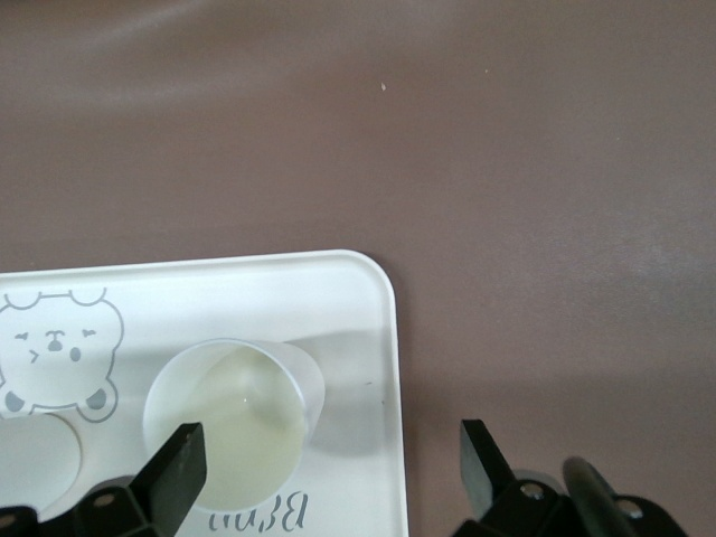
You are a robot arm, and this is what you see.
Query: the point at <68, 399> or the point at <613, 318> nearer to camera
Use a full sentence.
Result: Between the point at <613, 318> and the point at <68, 399>, the nearer to the camera turns out to be the point at <613, 318>.
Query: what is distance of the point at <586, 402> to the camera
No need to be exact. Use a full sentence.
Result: The camera is separated from the point at <586, 402> by 0.24 metres.
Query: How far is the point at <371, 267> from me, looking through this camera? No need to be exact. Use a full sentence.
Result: The distance from the camera to the point at <371, 267> comes out to 0.26 metres.
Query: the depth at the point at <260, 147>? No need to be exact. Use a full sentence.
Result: The distance between the lens and the point at <260, 147> is 0.28 metres.
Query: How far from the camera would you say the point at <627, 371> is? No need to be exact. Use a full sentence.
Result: Seen from the camera, the point at <627, 371> lies at a depth of 0.24 metres.
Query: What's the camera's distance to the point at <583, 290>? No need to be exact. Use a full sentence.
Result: The point at <583, 290> is at a depth of 0.25 metres.
